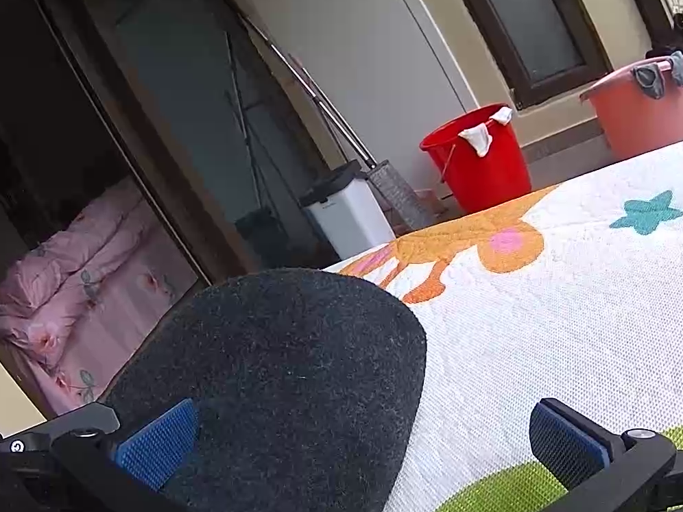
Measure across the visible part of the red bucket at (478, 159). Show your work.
Real size ~ 29.1 cm
Edge pixels: (439, 174), (519, 146)
Size in the image = sqrt((519 - 439)**2 + (174 - 146)**2) = 85 px
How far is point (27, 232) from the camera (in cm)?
208.3
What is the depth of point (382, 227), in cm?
179.3
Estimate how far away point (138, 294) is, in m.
1.798
